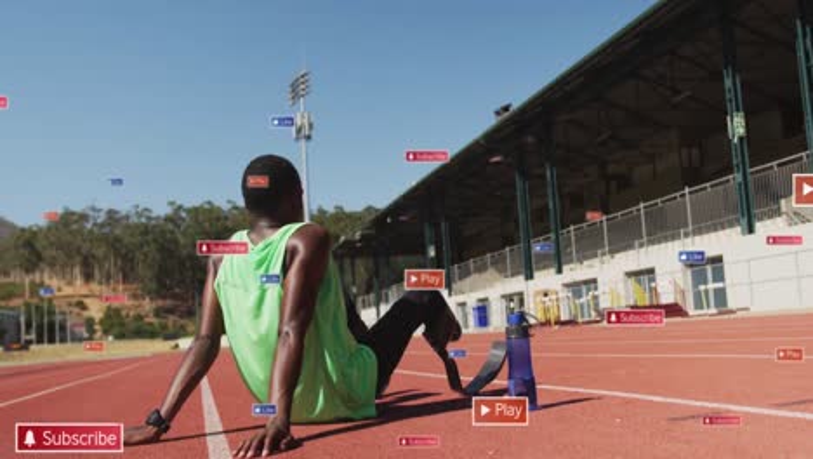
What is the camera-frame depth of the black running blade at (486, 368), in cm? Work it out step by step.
Edges: (505, 340), (471, 395)
Actual size across the line of sight ≈ 42.2 cm
Size in pixels = sqrt((505 - 471)^2 + (395 - 340)^2) = 65 px
Focal length ≈ 760 px
Distance = focal length * actual size / size in pixels = 760 * 42.2 / 65 = 493.4 cm
